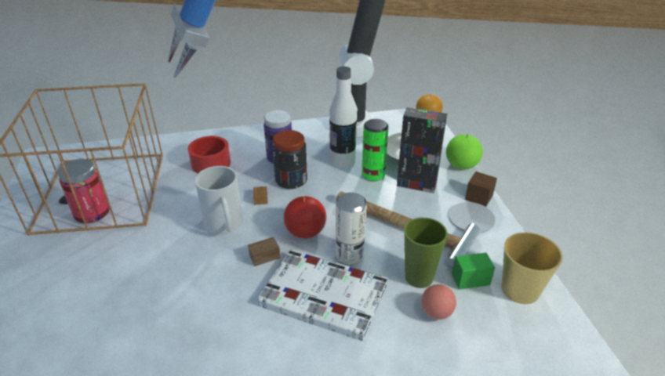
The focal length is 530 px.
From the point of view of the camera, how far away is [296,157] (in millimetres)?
1092

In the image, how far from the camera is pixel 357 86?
48.90 inches

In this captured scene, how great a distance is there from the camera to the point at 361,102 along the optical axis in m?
1.271

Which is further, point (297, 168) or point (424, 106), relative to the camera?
point (424, 106)

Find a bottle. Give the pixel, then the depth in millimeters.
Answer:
(343, 122), 1132 millimeters

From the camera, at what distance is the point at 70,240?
3.337 feet

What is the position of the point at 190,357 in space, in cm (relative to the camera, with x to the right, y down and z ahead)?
(-21.9, 26.2, 81.1)

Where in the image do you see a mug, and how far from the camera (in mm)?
(219,200), 977 mm

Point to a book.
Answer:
(324, 294)

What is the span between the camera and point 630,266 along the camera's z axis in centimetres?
215.3

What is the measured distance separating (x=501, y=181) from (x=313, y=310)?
197.0 cm

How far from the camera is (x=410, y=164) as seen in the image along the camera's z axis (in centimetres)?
110.8

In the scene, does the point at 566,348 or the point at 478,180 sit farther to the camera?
the point at 478,180

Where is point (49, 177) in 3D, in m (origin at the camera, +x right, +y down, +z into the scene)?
(-0.634, -0.024, 1.180)

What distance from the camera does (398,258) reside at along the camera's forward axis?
3.209 ft

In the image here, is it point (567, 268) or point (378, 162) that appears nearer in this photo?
point (378, 162)

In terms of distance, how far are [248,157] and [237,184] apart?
25.1 centimetres

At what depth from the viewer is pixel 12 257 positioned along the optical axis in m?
0.982

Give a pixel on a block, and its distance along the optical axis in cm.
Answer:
[473, 270], 89.2 cm

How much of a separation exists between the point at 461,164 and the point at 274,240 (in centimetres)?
46.3

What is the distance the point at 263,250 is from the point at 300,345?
20.1 cm
